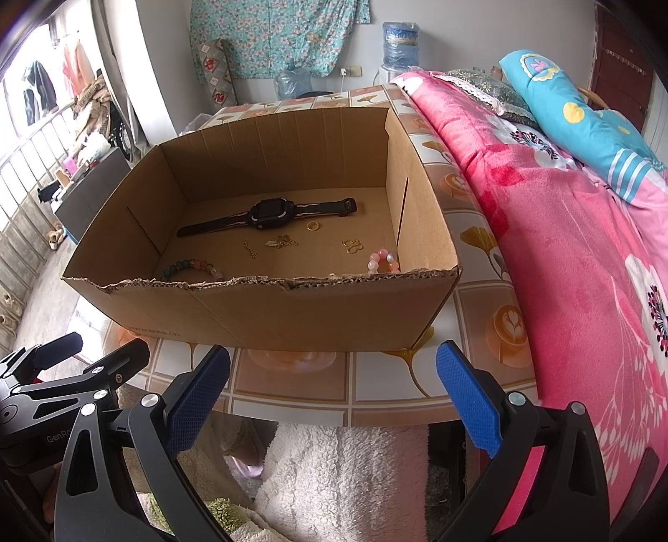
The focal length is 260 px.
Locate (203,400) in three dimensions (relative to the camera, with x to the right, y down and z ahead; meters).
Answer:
(-0.048, 0.047, 0.080)

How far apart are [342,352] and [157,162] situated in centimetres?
32.5

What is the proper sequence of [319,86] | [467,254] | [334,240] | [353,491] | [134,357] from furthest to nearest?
1. [319,86]
2. [334,240]
3. [467,254]
4. [353,491]
5. [134,357]

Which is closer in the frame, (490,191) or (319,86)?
(490,191)

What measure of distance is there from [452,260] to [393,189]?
0.570ft

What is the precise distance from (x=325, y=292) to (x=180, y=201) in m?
0.320

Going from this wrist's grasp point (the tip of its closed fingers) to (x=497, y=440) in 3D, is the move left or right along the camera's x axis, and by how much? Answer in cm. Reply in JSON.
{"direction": "right", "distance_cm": 4.7}

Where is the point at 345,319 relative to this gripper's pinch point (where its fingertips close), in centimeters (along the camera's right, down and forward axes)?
(0.7, -1.2, 1.7)

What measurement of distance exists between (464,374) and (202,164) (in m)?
0.356

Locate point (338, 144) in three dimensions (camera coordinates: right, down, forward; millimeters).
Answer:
(10, -154, 272)

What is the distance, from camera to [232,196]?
0.333m

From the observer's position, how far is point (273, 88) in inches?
62.91

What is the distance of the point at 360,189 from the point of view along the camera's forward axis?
1.049 feet

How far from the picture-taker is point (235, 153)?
0.281m

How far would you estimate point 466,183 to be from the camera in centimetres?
30.2

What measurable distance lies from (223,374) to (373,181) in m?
0.288

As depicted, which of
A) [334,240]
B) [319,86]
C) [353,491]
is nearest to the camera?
[353,491]

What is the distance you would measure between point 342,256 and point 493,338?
0.544 feet

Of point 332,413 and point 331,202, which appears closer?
point 332,413

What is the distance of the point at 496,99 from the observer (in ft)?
1.226

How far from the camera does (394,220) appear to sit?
26.7cm

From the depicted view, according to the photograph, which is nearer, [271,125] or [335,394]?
[335,394]

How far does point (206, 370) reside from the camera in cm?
8.6

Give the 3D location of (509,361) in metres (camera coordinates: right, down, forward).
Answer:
(0.153, 0.073, 0.172)

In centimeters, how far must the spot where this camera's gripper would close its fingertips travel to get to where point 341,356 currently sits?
8.0

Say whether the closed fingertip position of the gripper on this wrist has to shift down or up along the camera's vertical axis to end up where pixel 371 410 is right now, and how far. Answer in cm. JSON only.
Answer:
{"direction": "down", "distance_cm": 6.6}

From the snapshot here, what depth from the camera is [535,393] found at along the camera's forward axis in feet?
0.505
